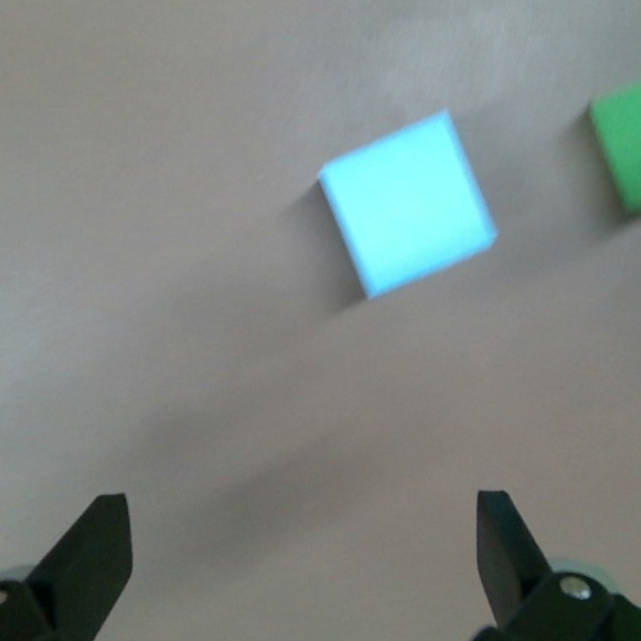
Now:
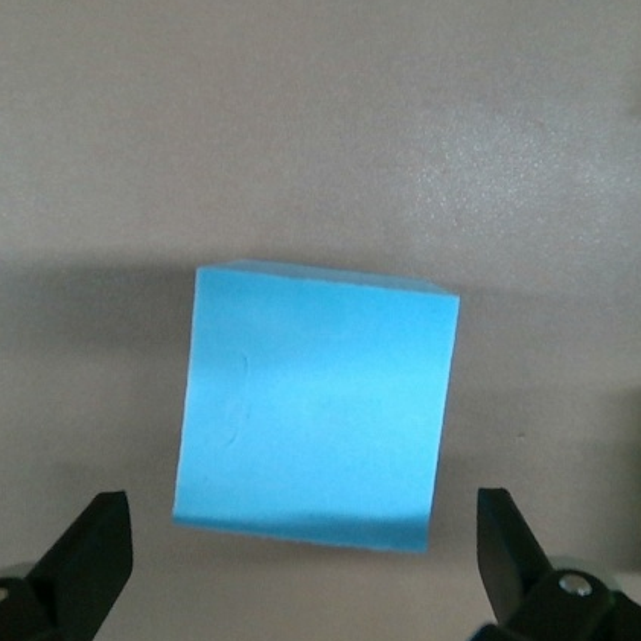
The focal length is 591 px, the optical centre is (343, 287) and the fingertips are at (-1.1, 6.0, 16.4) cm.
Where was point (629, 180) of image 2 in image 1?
[502, 15]
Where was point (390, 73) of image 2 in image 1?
[343, 28]
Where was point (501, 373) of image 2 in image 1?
[493, 157]
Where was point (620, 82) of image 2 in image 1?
out of view
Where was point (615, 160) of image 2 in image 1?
[489, 8]
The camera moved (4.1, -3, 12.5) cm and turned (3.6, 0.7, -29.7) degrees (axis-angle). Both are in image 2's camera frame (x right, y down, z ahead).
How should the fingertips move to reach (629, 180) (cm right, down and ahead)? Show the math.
Same point in image 1: (502, 15)
Lens distortion: small
With the camera's turn undone = (502, 15) rotated by (-3.6, -0.7, 29.7) degrees = (593, 167)
Disparity in x = 593 − 629 = -36 px
Pixels from centre = 593 − 343 = 250 px
Depth = (focal length × move right − pixels from centre × move ahead) / disparity = (591 × 4.1 − 250 × 12.5) / (-36) = (2423.1 − 3125) / (-36) = -701.9 / (-36) = 19.5 cm
Right of the camera = (x − centre x) × depth / focal length = (629 − 343) × 19.5 / 591 = 9.4 cm
Down from the camera = (y − centre y) × depth / focal length = (180 − 287) × 19.5 / 591 = -3.5 cm
Offset = (right, down, depth) − fingertips = (9.4, -3.5, 19.5) − (-1.1, 6.0, 16.4) = (10.5, -9.5, 3.1) cm
Would closing now pinch that exact spot? no
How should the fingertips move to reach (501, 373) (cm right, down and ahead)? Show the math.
Same point in image 1: (493, 157)
Lens distortion: small
With the camera's turn undone = (493, 157) rotated by (-3.6, -0.7, 29.7) degrees = (519, 282)
Disparity in y = 282 − 373 = -91 px
Pixels from centre = 282 − 287 = -5 px
Depth = (focal length × move down − pixels from centre × move ahead) / disparity = (591 × (-3) − (-5) × 12.5) / (-91) = (-1773 − (-62.5)) / (-91) = -1710.5 / (-91) = 18.8 cm
Right of the camera = (x − centre x) × depth / focal length = (501 − 343) × 18.8 / 591 = 5.0 cm
Down from the camera = (y − centre y) × depth / focal length = (373 − 287) × 18.8 / 591 = 2.7 cm
Offset = (right, down, depth) − fingertips = (5.0, 2.7, 18.8) − (-1.1, 6.0, 16.4) = (6.1, -3.3, 2.4) cm
Would closing now pinch that exact spot? no
